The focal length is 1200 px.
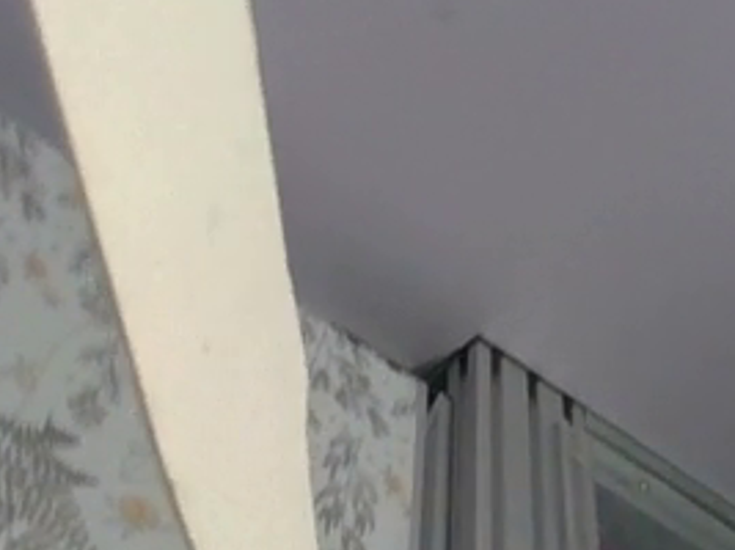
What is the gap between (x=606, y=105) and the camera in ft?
2.052

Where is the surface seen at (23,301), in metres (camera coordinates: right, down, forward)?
(-0.148, 0.012, 0.505)

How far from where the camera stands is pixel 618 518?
70.0 centimetres

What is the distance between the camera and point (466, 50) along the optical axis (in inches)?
23.97

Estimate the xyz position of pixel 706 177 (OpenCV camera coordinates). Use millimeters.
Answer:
(179, -50, 650)

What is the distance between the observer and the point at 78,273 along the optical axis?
0.539m

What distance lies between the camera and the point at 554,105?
2.055 feet

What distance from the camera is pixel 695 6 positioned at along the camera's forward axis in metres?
0.593

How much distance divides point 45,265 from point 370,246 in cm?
21.3

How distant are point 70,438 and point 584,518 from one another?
0.323 m

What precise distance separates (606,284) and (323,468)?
0.223m

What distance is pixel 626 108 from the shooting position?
0.627 meters

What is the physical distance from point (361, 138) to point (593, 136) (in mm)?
121

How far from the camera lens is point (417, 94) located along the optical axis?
0.625m

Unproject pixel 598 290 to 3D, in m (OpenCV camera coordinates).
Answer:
(0.133, 0.010, 0.699)

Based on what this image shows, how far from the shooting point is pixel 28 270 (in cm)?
51.8
